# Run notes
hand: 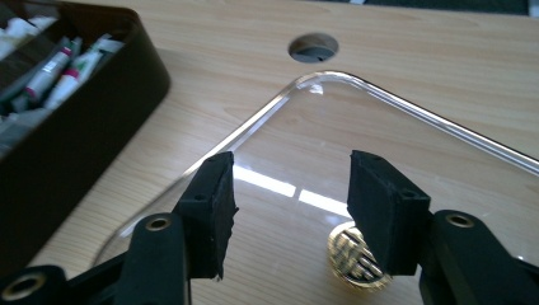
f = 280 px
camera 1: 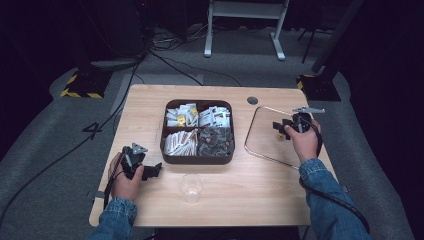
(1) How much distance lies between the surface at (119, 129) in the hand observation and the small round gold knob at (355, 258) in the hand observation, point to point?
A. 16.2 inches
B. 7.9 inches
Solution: B.
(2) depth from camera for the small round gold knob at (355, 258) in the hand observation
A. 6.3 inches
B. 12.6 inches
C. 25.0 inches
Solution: A.
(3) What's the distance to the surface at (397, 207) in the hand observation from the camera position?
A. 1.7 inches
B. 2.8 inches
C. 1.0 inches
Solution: B.
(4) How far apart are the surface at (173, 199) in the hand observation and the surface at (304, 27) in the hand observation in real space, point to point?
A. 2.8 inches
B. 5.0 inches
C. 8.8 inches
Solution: C.
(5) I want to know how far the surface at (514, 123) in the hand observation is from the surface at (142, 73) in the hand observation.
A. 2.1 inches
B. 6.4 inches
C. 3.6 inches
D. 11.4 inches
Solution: D.
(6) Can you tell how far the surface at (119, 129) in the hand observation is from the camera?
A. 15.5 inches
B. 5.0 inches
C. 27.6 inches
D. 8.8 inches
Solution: D.
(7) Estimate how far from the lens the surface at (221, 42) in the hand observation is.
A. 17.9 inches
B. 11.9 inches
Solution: B.
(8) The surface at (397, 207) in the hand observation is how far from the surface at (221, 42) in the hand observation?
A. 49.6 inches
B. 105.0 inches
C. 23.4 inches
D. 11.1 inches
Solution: D.
